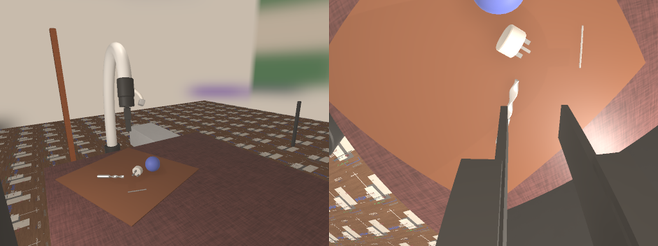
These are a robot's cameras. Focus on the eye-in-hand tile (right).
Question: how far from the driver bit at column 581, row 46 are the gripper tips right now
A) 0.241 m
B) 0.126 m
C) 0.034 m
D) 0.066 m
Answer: A)

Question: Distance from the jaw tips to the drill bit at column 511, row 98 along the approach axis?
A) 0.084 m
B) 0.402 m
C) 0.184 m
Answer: C)

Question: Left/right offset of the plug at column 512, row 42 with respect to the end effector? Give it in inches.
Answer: Left 0.5 in

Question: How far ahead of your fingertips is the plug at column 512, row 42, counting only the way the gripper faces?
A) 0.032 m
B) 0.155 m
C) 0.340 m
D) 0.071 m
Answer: B)

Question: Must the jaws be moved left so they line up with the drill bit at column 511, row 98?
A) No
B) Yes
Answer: B)

